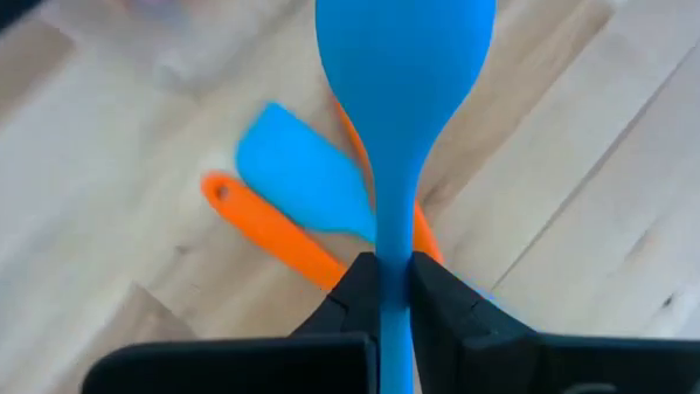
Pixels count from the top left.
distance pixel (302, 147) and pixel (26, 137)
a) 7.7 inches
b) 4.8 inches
b
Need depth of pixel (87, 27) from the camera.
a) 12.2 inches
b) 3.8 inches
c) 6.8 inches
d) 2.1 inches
c
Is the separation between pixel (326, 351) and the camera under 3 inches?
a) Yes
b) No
a
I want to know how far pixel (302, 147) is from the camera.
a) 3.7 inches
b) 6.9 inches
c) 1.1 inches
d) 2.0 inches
b
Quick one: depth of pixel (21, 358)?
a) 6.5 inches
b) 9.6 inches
a
